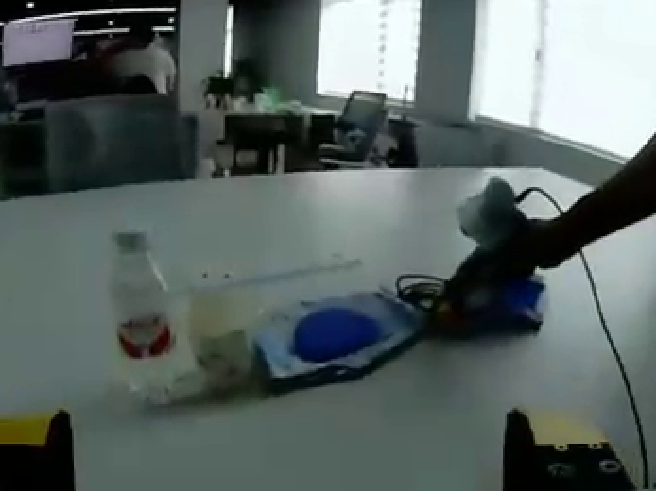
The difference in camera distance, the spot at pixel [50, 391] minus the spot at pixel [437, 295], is -21 centimeters.
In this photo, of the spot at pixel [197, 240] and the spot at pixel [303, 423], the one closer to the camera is the spot at pixel [303, 423].
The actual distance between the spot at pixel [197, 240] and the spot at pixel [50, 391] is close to 41 centimeters.
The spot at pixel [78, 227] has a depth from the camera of 72 centimeters.
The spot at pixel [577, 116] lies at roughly 211 centimeters from the camera.
